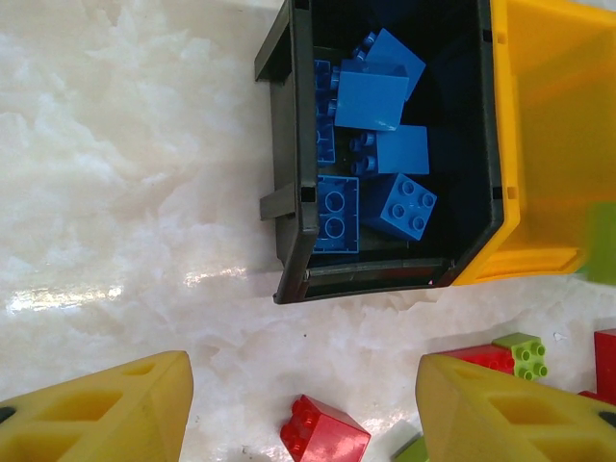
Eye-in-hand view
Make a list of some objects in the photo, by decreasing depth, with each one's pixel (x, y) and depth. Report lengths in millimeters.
red toy block: [604, 341]; 337 mm
green toy block: [527, 351]; 286 mm
yellow plastic bin: [554, 61]; 284 mm
green toy block: [601, 266]; 270 mm
blue toy block: [404, 150]; 242 mm
blue toy block: [382, 47]; 239 mm
blue toy block: [326, 152]; 232 mm
black plastic bin: [454, 97]; 230 mm
blue toy block: [338, 197]; 230 mm
blue toy block: [397, 206]; 230 mm
red toy block: [316, 431]; 217 mm
blue toy block: [371, 95]; 216 mm

